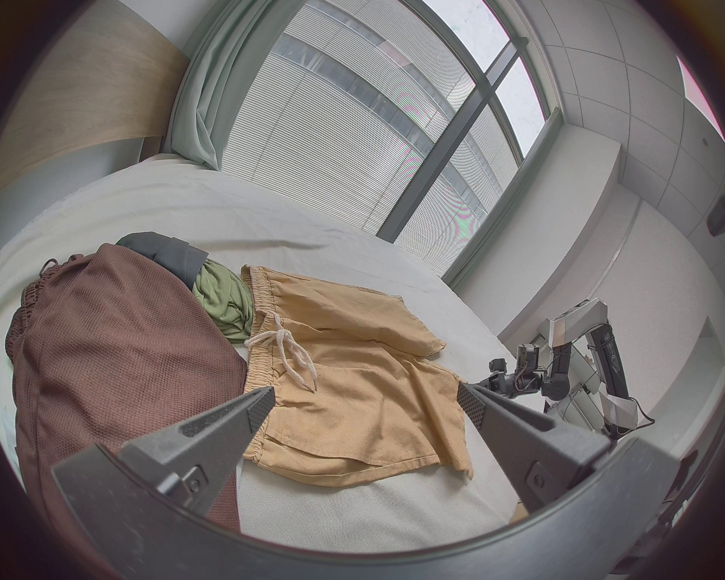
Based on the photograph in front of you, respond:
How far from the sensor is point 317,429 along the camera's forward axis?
0.627 ft

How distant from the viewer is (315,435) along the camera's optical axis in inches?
7.17

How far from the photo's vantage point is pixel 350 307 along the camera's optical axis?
0.420 meters

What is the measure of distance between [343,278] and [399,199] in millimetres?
1162

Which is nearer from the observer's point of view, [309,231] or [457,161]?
[309,231]

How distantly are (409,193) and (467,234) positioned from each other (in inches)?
33.81

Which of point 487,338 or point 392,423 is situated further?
point 487,338

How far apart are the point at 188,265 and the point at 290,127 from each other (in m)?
1.047

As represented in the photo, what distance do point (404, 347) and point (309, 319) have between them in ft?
0.701

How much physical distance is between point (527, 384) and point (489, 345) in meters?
0.533

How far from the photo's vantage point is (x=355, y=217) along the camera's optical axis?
1367 millimetres

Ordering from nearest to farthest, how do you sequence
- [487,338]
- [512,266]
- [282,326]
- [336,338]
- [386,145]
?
[282,326], [336,338], [487,338], [386,145], [512,266]

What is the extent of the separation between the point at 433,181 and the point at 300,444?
162.9 cm

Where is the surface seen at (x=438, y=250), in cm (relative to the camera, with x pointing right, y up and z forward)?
(74.7, 39.0, 181.5)

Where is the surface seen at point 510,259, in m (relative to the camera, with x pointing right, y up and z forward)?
(1.502, 0.316, 1.673)

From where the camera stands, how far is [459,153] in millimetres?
1250

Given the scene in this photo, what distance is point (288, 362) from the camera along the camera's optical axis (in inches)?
9.33

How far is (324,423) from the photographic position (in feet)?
0.666

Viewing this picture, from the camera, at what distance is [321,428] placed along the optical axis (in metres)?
0.195

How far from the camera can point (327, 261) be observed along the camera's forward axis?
22.86 inches

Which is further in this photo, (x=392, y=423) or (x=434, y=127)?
(x=434, y=127)

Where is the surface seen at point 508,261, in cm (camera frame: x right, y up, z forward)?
(148.2, 30.1, 168.6)

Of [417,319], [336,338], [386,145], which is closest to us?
[336,338]
